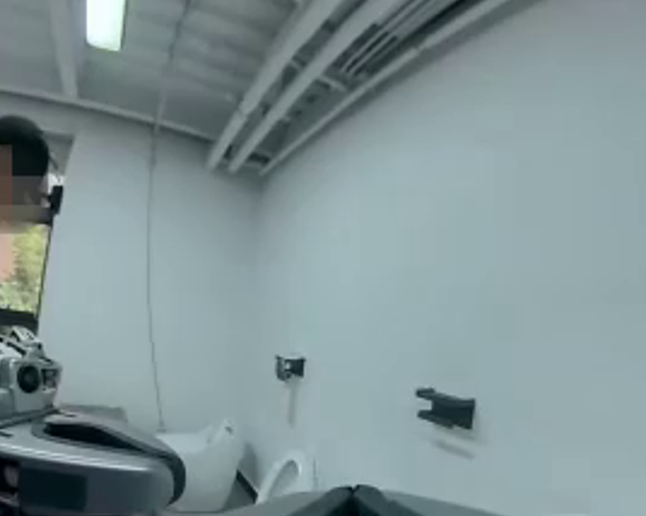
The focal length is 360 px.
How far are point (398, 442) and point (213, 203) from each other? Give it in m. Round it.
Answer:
2.2 meters
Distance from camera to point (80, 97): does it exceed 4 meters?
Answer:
No
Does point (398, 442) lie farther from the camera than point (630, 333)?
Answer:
Yes
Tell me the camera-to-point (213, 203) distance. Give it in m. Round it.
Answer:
2.8 meters
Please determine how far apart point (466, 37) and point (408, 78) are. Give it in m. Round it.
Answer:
0.3 meters
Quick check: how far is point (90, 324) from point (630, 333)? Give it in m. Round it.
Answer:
2.8 meters
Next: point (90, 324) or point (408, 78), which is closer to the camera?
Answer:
Point (408, 78)
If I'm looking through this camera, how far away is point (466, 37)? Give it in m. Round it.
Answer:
1.3 meters
